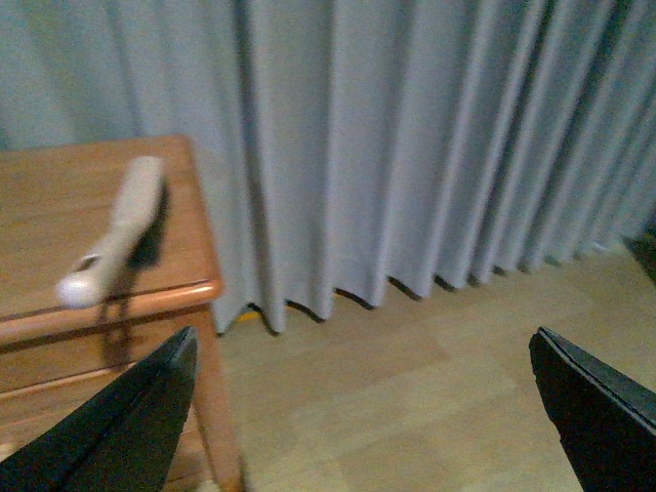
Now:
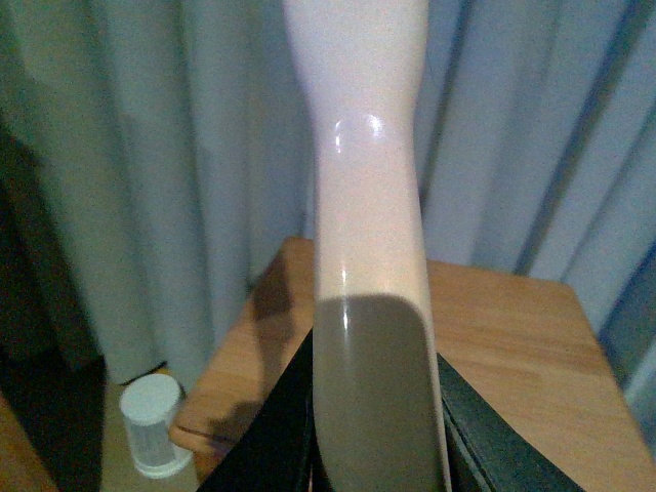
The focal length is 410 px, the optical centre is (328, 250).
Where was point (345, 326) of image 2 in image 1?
moved
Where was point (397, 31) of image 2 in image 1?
moved
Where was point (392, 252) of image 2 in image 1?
moved
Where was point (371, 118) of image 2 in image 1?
moved
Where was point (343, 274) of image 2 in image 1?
moved
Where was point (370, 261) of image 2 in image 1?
moved
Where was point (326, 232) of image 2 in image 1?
moved
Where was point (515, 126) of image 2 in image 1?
out of view
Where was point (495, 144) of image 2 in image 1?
out of view
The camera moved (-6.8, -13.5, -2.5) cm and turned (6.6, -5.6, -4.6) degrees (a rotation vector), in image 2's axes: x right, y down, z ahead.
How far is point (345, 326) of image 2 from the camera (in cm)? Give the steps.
Same point in image 1: it moved, so can't triangulate
Estimated depth ≈ 7.4 cm
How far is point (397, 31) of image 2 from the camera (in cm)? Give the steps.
Same point in image 1: it moved, so can't triangulate
Estimated depth ≈ 9.6 cm
